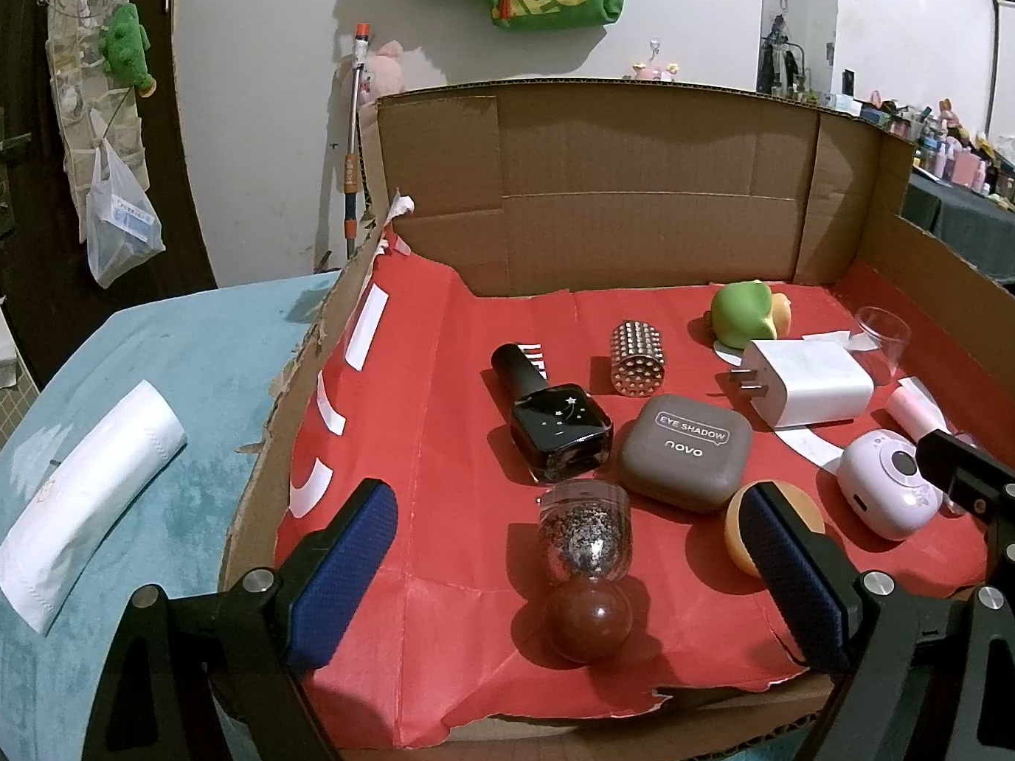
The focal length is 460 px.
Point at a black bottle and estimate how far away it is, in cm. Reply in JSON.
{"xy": [563, 433], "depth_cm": 17.1}
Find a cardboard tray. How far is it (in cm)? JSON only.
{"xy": [546, 183], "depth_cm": 25.7}
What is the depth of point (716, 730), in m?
0.095
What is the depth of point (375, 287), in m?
0.216
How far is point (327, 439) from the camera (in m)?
0.144
